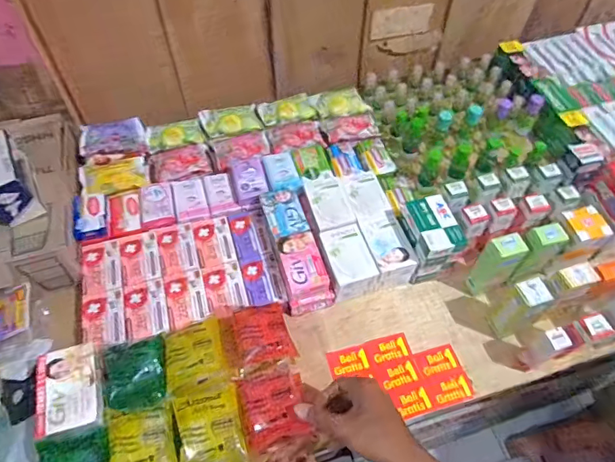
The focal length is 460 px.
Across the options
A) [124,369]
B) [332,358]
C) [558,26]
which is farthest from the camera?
[558,26]

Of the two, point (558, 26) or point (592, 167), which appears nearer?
point (592, 167)

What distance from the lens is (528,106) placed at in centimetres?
82.1

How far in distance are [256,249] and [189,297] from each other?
0.405ft

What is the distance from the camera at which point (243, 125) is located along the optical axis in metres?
0.844

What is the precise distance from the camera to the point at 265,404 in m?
0.534

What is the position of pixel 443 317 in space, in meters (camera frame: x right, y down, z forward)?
(0.200, 0.126, 0.669)

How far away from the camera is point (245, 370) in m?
0.567

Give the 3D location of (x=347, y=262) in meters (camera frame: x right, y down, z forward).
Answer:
(0.057, 0.045, 0.654)

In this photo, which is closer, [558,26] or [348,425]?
[348,425]

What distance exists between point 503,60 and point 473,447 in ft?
3.500

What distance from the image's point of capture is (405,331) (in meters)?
0.660

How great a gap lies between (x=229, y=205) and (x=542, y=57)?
27.84 inches

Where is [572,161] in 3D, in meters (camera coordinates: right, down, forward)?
(0.424, -0.112, 0.729)

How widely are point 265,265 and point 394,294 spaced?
19.9 cm

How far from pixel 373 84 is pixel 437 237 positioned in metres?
0.406

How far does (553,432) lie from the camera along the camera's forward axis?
112.7 cm

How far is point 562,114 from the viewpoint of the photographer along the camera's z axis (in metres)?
0.844

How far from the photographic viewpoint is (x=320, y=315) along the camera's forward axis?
669mm

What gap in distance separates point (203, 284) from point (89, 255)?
0.181 meters

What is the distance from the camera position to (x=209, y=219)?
2.402 feet

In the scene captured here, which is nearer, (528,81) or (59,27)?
(59,27)

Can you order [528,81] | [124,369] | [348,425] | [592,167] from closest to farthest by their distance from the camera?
[348,425], [124,369], [592,167], [528,81]
